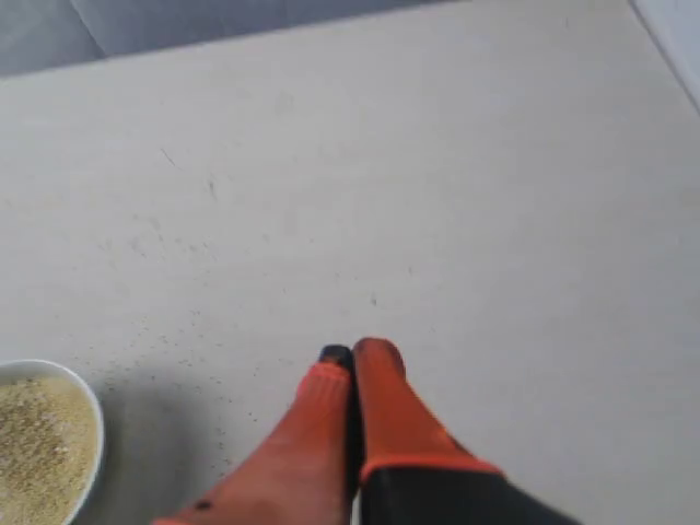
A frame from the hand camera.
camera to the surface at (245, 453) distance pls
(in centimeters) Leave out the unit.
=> 37.7
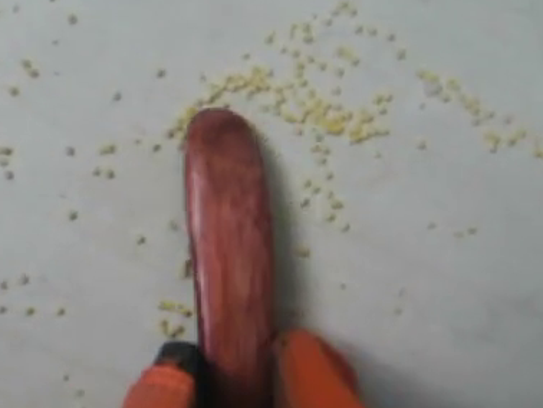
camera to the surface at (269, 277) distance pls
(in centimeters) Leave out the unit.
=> 11.6
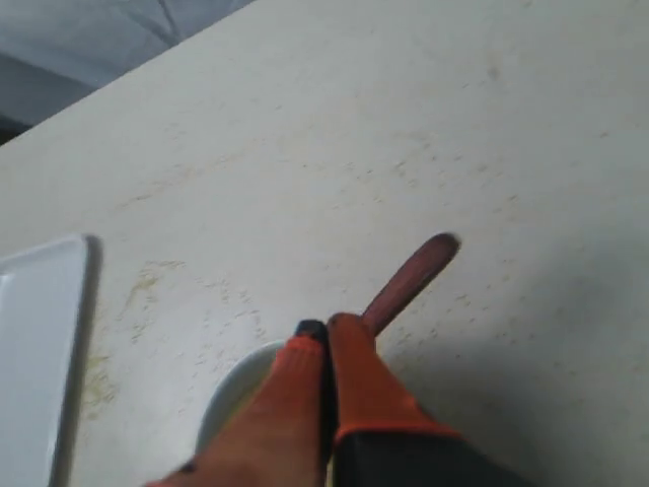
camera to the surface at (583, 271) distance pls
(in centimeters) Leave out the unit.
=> 23.8
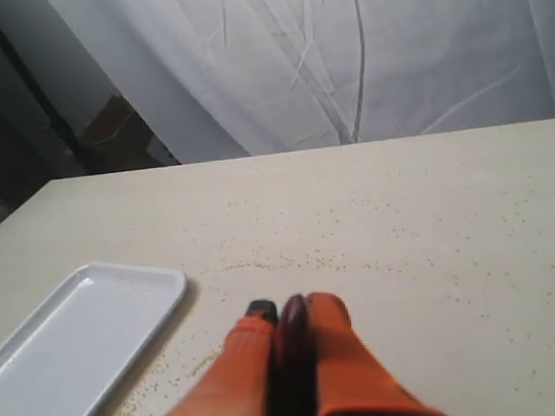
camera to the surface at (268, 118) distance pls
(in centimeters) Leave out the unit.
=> 74.5
